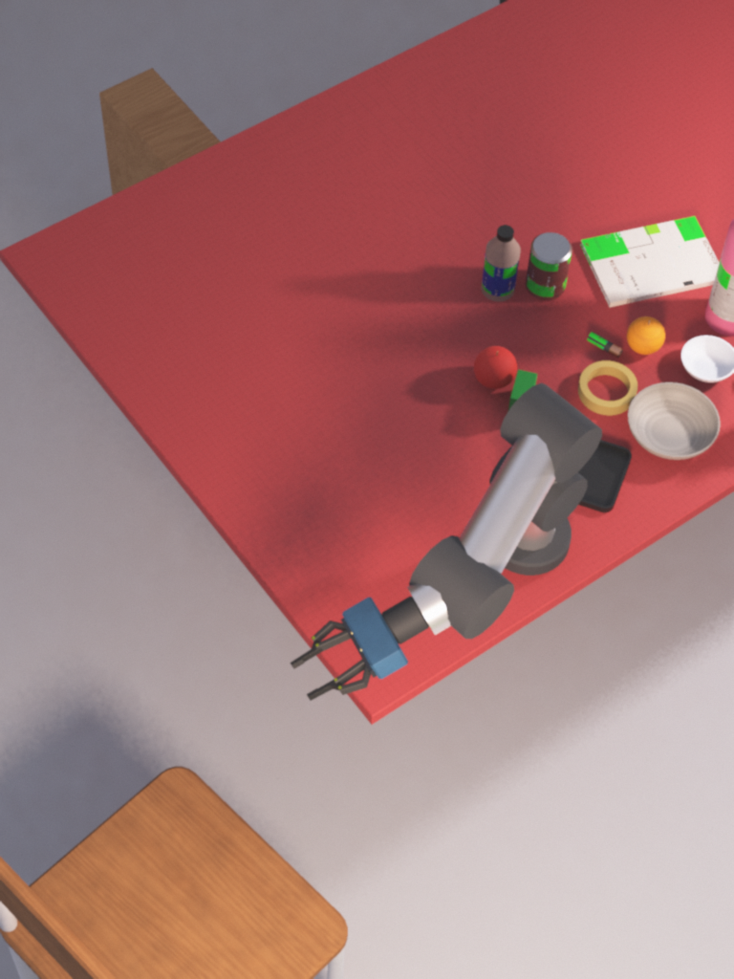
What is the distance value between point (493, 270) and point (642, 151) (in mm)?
498

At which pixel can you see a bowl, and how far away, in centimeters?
(708, 358), 330.7 centimeters

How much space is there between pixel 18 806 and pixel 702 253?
5.567 feet

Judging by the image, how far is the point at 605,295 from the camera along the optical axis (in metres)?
3.39

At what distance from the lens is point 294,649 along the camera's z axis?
12.603 feet

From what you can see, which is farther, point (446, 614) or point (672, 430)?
point (672, 430)

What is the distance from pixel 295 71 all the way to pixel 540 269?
5.596 ft

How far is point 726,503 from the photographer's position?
4.07 m

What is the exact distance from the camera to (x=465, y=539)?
2735 mm

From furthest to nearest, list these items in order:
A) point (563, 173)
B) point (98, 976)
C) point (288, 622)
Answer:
point (288, 622) > point (563, 173) > point (98, 976)

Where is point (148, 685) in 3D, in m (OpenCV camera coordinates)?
(-0.448, 0.403, 3.785)

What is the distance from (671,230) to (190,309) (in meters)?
0.91

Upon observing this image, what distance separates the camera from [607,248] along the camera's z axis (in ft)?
11.27

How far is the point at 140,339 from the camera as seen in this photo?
3303mm

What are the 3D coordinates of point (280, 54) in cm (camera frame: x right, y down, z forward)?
(-22.6, -113.4, 482.0)

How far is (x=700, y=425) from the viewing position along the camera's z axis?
3.22m

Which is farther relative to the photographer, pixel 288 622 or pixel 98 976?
pixel 288 622

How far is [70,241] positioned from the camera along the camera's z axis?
342.7cm
